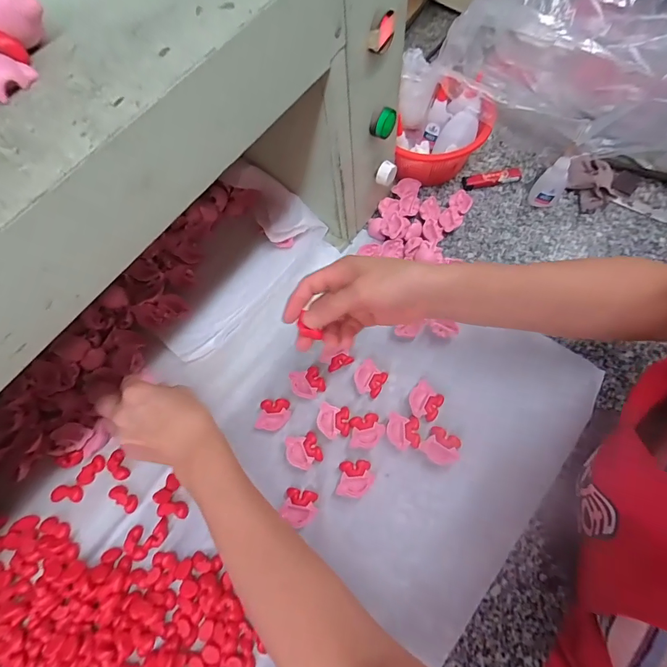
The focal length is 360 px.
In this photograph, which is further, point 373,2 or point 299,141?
point 299,141

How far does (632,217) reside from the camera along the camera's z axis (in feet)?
1.52

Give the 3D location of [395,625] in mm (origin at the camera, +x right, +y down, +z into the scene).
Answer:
(54, 254, 318)

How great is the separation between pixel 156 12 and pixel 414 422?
36.9 centimetres

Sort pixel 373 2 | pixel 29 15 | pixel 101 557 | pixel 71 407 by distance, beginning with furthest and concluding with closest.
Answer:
pixel 71 407, pixel 101 557, pixel 373 2, pixel 29 15

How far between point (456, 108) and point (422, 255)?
0.22 meters

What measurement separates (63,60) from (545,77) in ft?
1.76

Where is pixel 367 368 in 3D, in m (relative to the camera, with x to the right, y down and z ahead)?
(0.038, 0.039, 0.405)

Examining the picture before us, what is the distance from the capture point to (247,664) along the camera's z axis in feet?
1.04

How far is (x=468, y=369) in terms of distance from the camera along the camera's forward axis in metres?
0.40

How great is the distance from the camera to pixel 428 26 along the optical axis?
0.64 metres

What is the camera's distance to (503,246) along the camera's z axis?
0.46 metres

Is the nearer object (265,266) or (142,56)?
(142,56)

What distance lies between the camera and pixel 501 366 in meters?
0.39

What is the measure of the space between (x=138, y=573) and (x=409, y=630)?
25.8 cm

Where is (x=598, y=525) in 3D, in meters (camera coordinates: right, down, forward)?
(0.185, 0.134, 0.254)

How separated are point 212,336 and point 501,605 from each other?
1.275 ft

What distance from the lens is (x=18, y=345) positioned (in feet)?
0.61

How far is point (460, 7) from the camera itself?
64.4 cm

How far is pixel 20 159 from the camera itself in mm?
170

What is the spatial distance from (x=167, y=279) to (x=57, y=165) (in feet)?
0.95

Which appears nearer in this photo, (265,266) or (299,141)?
(299,141)

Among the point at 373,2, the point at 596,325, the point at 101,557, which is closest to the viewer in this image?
the point at 373,2
